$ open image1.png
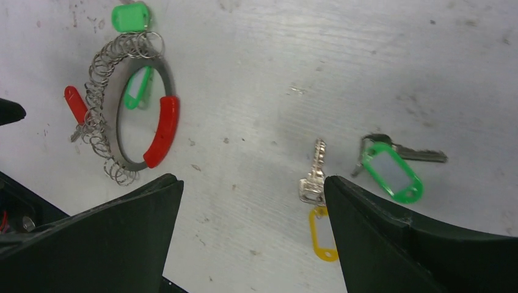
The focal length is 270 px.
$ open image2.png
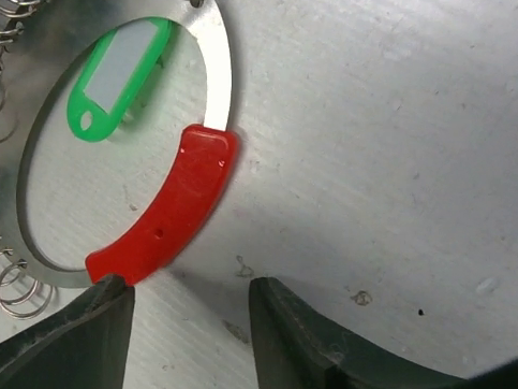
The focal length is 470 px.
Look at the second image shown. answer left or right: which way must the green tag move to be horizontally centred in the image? Right
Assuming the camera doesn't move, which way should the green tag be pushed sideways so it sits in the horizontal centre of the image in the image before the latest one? Left
